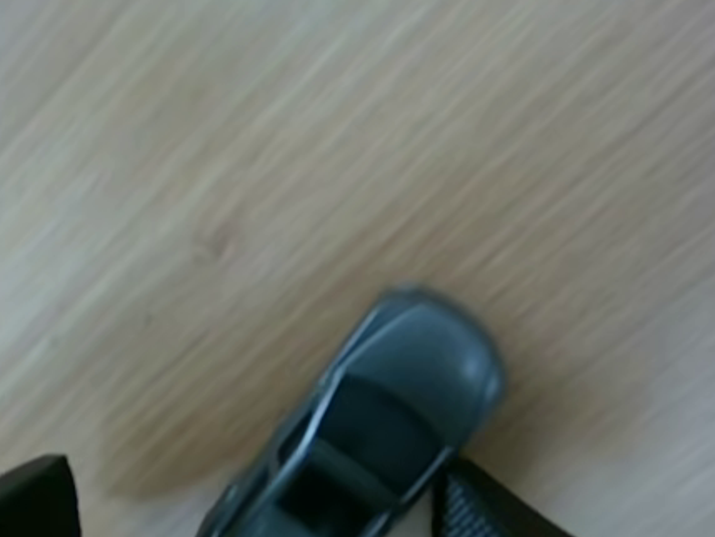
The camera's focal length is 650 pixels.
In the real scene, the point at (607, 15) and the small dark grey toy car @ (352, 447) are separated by 84 millimetres, point to point.
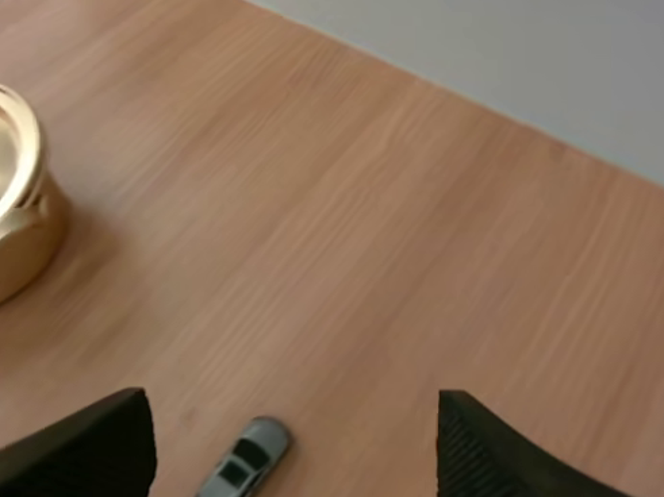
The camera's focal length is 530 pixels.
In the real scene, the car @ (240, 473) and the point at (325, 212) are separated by 189 millimetres, point to point.
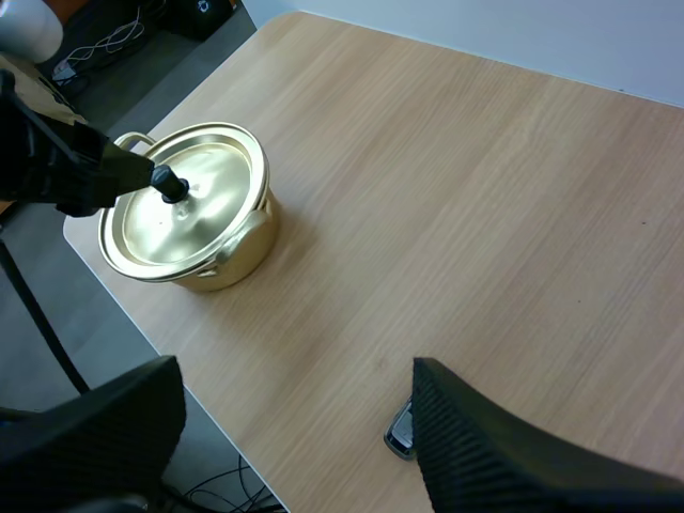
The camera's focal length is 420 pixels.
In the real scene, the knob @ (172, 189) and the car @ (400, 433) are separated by 266 millimetres, point to point.
